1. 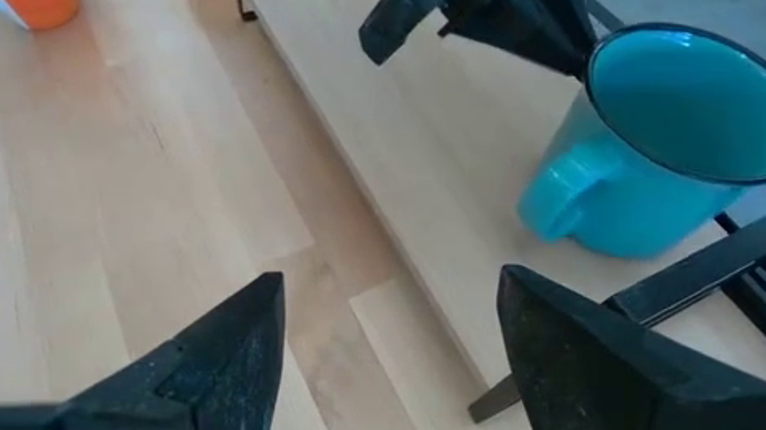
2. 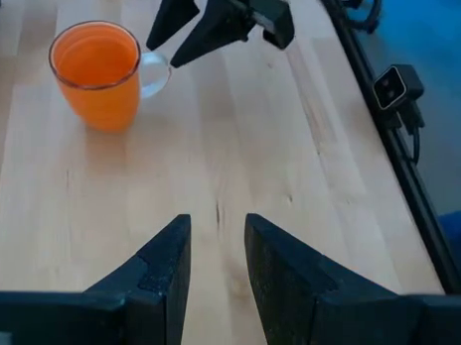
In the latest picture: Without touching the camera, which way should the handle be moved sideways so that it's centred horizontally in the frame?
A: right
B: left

A

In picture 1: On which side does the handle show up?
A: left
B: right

B

